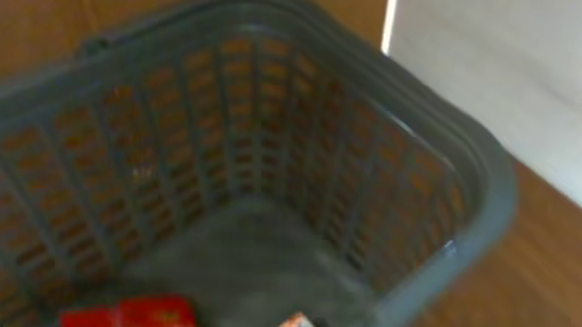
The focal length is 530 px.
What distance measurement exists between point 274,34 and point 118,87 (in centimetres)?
13.4

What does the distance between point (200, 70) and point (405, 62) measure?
450mm

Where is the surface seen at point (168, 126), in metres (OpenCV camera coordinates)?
(-0.105, -0.032, 0.477)

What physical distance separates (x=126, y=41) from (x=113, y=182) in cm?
13.0

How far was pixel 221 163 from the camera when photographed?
554mm

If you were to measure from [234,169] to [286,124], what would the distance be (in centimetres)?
8.6

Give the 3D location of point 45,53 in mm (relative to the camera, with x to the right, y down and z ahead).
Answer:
(-210, -95, 488)

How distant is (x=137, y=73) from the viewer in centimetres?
42.7

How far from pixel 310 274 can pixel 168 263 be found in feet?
0.483

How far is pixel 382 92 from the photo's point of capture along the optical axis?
391 millimetres

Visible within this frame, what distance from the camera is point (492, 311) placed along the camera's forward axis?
56.3 cm

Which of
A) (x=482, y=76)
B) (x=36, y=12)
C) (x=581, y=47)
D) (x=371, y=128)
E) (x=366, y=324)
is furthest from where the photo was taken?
(x=482, y=76)

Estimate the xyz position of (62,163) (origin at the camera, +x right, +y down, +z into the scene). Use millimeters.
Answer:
(-174, 0, 432)

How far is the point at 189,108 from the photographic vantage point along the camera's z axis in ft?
1.577

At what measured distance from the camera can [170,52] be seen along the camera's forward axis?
1.425 ft

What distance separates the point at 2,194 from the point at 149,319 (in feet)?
0.517

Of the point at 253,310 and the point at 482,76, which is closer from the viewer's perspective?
the point at 253,310

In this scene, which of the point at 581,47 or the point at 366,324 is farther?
the point at 581,47

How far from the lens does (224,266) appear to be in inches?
22.12

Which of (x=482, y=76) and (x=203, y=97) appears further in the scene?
(x=482, y=76)

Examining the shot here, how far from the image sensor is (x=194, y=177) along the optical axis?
0.539 meters

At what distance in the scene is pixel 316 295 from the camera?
541 millimetres

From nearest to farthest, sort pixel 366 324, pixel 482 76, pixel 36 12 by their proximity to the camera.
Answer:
pixel 366 324
pixel 36 12
pixel 482 76
